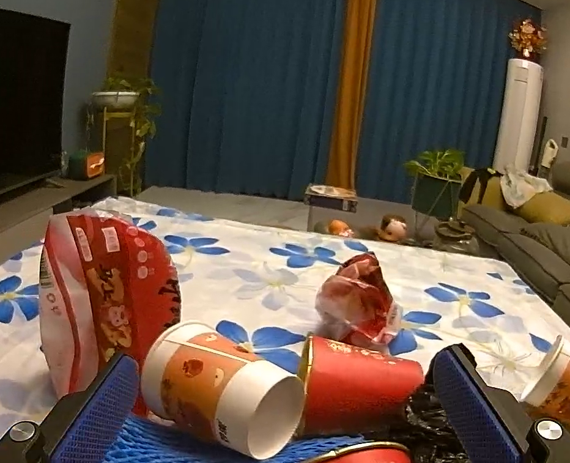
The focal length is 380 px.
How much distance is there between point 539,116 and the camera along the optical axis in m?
2.754

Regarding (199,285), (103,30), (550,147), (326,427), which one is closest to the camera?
(326,427)

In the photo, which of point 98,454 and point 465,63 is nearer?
point 98,454

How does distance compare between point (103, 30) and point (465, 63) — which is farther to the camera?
point (465, 63)

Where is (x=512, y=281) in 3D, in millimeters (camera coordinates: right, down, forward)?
(379, 78, 537)

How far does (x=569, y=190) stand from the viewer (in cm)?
210.5

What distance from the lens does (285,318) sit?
1.205 ft

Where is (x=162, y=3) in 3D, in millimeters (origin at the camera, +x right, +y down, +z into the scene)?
(-1105, -2083, 2808)

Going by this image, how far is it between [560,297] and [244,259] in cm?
143.7

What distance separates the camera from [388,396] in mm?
212

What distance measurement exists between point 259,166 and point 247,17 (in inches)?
53.38

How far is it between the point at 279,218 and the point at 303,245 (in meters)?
2.240

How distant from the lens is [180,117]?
10.325 ft

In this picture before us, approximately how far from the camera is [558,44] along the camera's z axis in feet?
7.760

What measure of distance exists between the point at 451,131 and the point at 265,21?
6.228ft

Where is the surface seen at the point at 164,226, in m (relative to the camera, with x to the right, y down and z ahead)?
(-0.191, -0.009, 0.571)

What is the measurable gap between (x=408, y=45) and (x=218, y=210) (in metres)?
2.151

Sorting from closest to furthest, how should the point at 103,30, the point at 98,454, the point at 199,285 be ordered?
the point at 98,454 < the point at 199,285 < the point at 103,30

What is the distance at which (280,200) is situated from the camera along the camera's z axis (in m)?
3.278

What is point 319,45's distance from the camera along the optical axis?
2.902 metres

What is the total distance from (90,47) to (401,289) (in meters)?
2.407

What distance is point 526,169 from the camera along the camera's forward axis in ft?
8.931

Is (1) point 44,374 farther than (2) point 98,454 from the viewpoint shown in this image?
Yes
